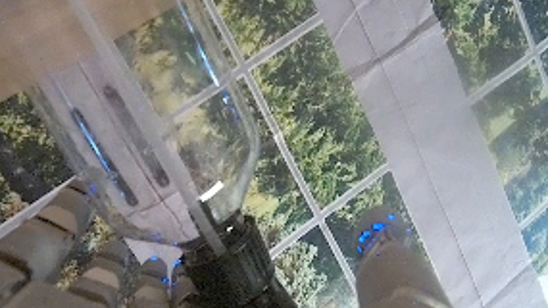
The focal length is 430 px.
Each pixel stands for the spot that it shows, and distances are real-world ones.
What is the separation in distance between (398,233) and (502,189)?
0.180 metres

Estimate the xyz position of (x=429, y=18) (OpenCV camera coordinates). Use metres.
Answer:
(0.196, -0.156, 0.610)

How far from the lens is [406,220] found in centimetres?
60.4

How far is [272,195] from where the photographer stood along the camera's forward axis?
527 millimetres

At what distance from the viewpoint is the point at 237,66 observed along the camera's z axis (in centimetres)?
50.6

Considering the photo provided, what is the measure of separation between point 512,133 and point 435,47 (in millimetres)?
174

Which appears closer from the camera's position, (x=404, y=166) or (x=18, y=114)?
(x=18, y=114)

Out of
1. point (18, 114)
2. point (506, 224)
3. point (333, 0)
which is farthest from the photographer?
point (506, 224)

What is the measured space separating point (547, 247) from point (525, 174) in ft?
0.383

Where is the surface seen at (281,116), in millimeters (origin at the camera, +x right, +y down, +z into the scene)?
(6, -39, 529)

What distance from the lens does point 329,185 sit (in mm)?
558

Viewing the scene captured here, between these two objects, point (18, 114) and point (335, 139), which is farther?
point (335, 139)

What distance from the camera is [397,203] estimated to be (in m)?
0.597

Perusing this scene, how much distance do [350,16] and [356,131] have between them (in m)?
0.129

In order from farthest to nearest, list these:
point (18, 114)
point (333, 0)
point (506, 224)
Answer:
point (506, 224)
point (333, 0)
point (18, 114)

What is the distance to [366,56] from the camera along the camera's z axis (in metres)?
0.573

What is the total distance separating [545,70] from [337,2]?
1.129ft

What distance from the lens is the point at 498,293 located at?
2.200ft

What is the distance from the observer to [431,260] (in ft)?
2.041

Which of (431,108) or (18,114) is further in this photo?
(431,108)

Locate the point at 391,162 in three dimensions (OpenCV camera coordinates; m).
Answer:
(0.150, 0.014, 0.591)

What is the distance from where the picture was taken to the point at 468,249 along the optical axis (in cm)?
64.5

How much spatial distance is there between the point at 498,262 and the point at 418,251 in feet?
0.477
